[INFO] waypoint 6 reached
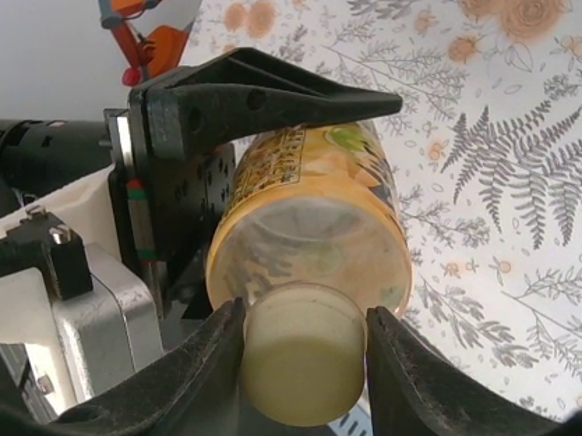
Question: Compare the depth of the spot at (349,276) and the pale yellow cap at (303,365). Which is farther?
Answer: spot at (349,276)

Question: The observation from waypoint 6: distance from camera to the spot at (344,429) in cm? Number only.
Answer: 49.7

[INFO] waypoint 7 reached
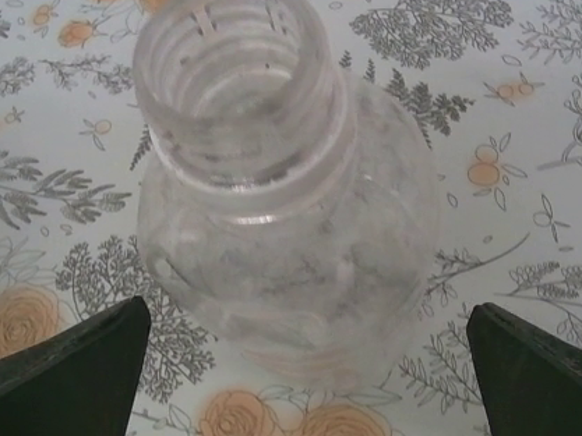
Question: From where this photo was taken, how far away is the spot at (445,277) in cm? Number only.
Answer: 21.5

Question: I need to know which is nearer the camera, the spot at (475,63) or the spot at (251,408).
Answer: spot at (251,408)

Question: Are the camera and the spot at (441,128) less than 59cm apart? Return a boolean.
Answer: true

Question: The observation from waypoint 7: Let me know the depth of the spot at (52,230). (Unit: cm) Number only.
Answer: 25.5

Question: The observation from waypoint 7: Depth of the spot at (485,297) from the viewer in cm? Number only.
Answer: 21.0

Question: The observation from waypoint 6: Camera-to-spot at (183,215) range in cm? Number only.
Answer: 21.0

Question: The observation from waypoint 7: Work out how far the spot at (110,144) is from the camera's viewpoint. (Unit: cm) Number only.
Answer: 26.9

